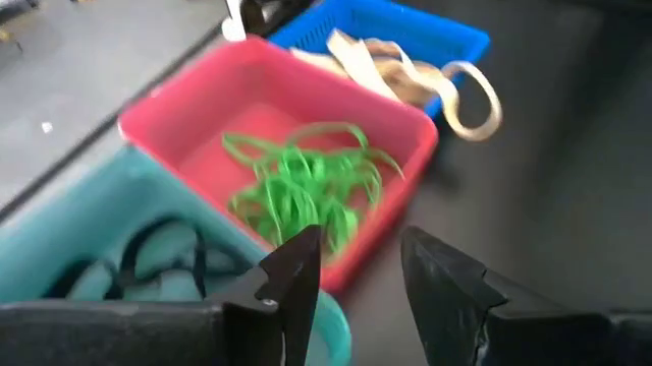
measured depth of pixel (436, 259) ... 7.9 cm
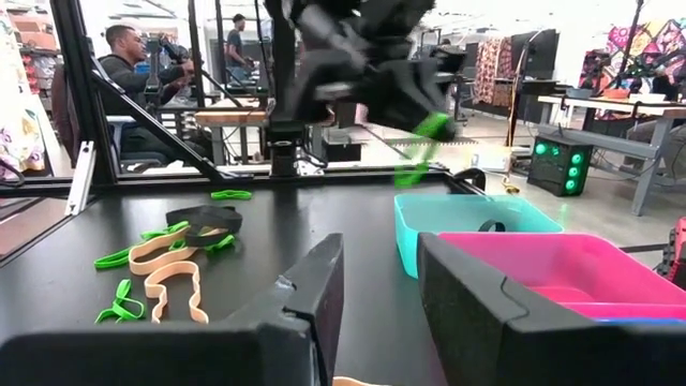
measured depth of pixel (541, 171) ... 326.9 cm
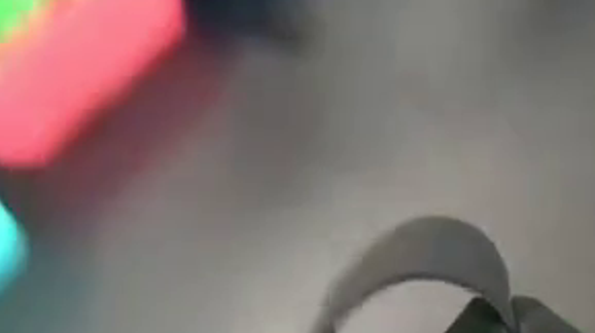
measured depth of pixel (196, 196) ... 30.6 cm
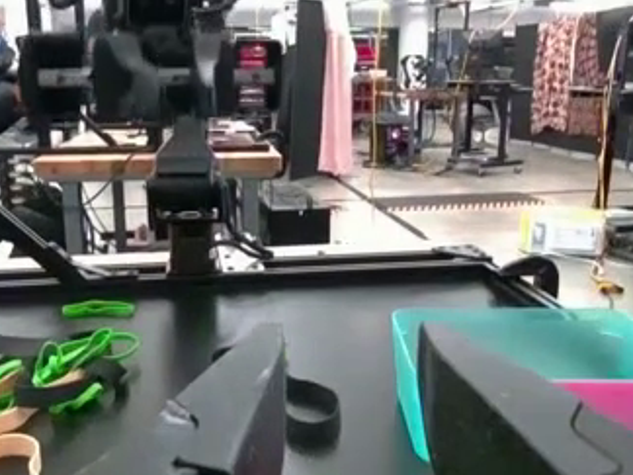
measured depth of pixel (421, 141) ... 522.4 cm
